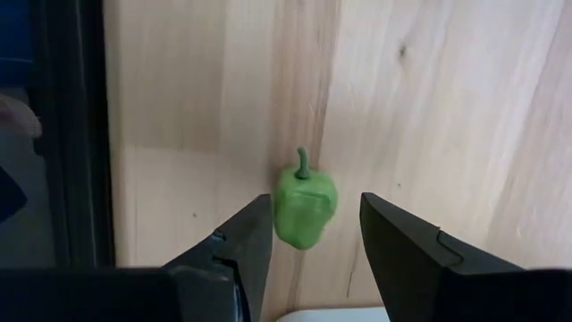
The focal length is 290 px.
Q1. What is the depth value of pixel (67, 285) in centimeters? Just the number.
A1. 3.4

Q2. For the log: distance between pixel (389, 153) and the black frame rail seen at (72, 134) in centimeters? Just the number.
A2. 14.4

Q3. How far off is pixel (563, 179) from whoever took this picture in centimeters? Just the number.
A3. 14.9

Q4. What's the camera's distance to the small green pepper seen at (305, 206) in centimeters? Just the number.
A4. 11.8

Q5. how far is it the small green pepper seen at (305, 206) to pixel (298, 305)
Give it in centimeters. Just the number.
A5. 7.2

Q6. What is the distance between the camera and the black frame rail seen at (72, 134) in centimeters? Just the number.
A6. 12.5

